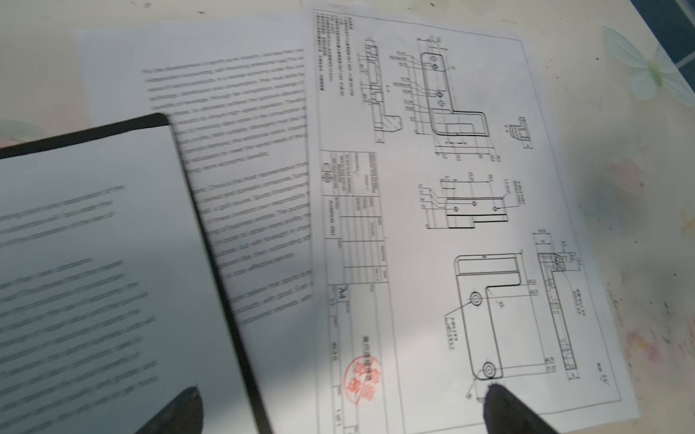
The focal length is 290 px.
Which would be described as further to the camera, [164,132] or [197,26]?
[197,26]

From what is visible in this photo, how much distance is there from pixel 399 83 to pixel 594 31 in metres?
0.237

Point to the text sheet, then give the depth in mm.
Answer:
[248,130], 184 mm

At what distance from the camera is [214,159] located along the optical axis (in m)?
0.174

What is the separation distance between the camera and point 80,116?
163 mm

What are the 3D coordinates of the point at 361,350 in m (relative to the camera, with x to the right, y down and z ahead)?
(0.008, 0.072, 0.161)

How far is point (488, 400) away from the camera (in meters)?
0.084

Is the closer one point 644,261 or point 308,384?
point 308,384

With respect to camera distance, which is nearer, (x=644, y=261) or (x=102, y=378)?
(x=102, y=378)

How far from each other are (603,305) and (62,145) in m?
0.361

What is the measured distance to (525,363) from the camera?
18.2 centimetres

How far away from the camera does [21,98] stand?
15.9 cm

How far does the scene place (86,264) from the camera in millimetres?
140

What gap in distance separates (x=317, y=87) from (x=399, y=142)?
0.069 meters

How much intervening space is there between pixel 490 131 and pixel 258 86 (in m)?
0.178

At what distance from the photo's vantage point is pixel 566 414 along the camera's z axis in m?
0.178

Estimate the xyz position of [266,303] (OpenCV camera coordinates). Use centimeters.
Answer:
(-4.5, 4.5, 15.7)

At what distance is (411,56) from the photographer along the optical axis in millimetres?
235
